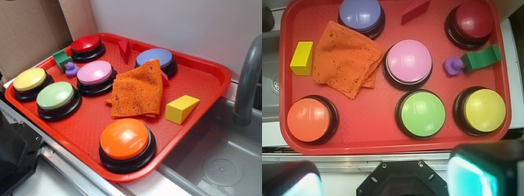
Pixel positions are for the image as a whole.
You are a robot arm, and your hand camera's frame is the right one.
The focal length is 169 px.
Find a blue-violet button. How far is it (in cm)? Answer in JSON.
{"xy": [361, 14], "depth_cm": 27.9}
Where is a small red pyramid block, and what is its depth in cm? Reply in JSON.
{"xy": [416, 7], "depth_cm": 28.7}
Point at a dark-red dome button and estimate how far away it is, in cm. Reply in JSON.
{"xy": [472, 20], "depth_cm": 27.7}
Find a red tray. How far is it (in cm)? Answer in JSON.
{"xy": [359, 137], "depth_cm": 29.8}
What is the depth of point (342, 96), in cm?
30.3
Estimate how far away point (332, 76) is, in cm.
29.0
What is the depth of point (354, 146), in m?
0.290
